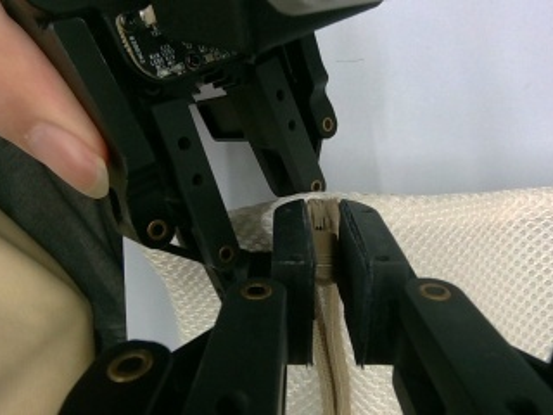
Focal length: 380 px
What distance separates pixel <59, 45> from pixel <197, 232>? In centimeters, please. They're about 5.7cm apart.
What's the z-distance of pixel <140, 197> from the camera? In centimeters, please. It's about 10.2cm away.
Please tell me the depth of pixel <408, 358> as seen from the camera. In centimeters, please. I'd say 6.8cm.
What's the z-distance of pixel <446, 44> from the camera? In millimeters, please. 183mm or so.
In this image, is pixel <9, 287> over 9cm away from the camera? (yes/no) yes
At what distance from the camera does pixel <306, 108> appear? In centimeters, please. It's about 14.1cm away.
